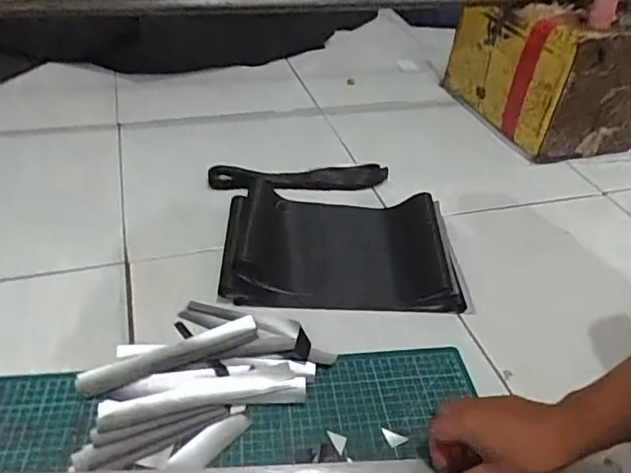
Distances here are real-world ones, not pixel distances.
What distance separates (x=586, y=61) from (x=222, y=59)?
2.438 ft

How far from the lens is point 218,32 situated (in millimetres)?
1033

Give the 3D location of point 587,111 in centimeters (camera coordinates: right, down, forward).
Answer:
(47.0, -21.7, 92.3)

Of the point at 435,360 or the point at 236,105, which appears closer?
the point at 435,360

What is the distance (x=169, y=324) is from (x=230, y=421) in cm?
16.7

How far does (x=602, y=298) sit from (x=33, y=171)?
3.216ft

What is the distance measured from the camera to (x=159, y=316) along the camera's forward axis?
0.66 metres

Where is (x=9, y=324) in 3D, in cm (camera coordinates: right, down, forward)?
(-36.4, 10.4, 63.6)

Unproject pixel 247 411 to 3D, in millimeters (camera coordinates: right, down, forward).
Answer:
(-70, 182, 554)

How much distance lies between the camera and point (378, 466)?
20.30 inches

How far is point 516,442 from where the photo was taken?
437 mm

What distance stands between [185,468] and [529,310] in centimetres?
49.4

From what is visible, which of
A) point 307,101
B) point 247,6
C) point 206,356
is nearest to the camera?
point 206,356

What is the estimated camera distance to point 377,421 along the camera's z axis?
0.56 m

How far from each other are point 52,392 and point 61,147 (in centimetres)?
58.3

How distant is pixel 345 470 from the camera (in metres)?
0.51

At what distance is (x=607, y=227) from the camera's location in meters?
0.84

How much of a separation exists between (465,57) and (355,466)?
0.83 meters

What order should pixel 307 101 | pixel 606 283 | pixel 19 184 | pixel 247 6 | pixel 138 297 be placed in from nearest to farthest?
pixel 138 297 → pixel 606 283 → pixel 247 6 → pixel 19 184 → pixel 307 101

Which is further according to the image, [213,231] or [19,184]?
[19,184]

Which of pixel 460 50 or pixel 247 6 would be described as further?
pixel 460 50

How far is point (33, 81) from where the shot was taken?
114.9cm

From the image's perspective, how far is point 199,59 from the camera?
1.21 meters
